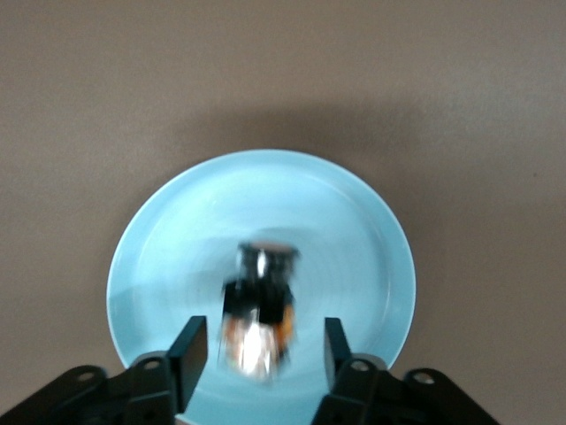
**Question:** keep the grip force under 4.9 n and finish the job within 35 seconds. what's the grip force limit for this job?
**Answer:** 4.9 n

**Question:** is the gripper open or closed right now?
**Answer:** it's open.

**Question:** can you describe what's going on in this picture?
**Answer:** a light blue round plate sits on a plain brownish-beige surface, with a blurry shiny object with black and orange parts over it. two black gripper fingers reach in from the bottom edge, one on each side of the object.

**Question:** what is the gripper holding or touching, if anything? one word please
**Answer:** nothing

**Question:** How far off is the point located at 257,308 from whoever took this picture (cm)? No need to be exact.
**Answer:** roughly 20 cm

